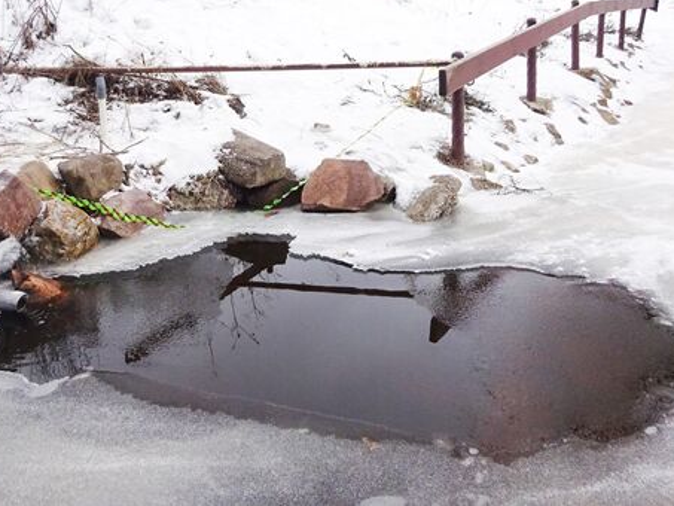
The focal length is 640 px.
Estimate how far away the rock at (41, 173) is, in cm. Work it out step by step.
Edges: (24, 163), (57, 191)
Actual size ≈ 35.9 cm
Size in pixels = √((57 - 24)² + (191 - 163)²) = 43 px
Distance from the camera = focal length · actual size / size in pixels = 640 · 35.9 / 43 = 534.3 cm
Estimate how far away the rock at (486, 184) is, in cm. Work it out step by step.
Edges: (471, 185), (502, 185)
Actual size ≈ 29.6 cm
Size in pixels = 502 - 471 = 31 px
Distance from the camera = focal length · actual size / size in pixels = 640 · 29.6 / 31 = 611.1 cm
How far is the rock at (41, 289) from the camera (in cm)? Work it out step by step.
Edges: (11, 279), (65, 294)
Actual size ≈ 40.2 cm
Size in pixels = √((65 - 11)² + (294 - 279)²) = 56 px
Distance from the camera = focal length · actual size / size in pixels = 640 · 40.2 / 56 = 459.4 cm
